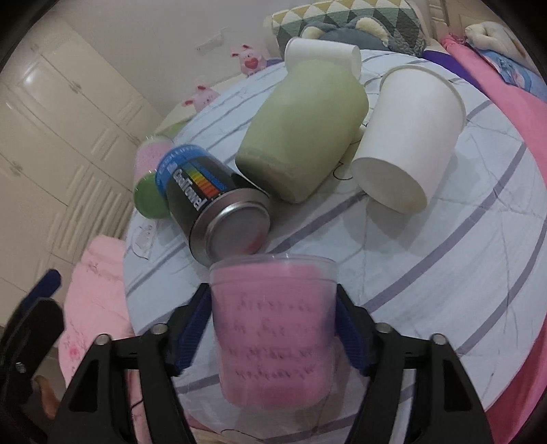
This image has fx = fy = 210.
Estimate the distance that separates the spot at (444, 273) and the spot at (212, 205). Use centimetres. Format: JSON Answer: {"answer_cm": 14.1}
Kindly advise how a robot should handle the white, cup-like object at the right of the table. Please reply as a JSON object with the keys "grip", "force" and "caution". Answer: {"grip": "Close the fingers on opposite sides of the body", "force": "gentle", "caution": "Avoid squeezing hard, as the walls may deform, and avoid knocking the neighbouring items"}
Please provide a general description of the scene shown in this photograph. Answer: A black gripper is positioned around a cylindrical object above a round, pale surface marked with dark lines. Several other cylindrical items lie or stand nearby, and soft toys and fabrics are visible towards the edges. A panelled, pale door or cabinet front appears at the left.
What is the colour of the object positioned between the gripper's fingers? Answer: The object between the gripper's fingers is pink.
